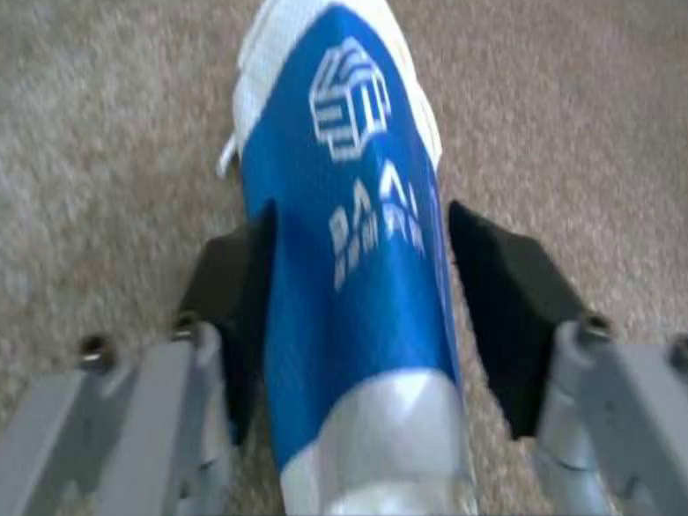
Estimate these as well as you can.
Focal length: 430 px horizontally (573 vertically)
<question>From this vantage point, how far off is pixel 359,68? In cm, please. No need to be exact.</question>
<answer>approx. 12 cm</answer>
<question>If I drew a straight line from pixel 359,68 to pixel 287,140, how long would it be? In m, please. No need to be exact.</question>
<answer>approx. 0.03 m</answer>
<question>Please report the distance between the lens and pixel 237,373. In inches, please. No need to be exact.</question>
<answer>approx. 3 in</answer>
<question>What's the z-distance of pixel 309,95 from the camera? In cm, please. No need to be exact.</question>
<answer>approx. 13 cm</answer>
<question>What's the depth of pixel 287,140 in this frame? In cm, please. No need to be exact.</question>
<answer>approx. 14 cm</answer>
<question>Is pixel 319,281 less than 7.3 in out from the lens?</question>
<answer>yes</answer>
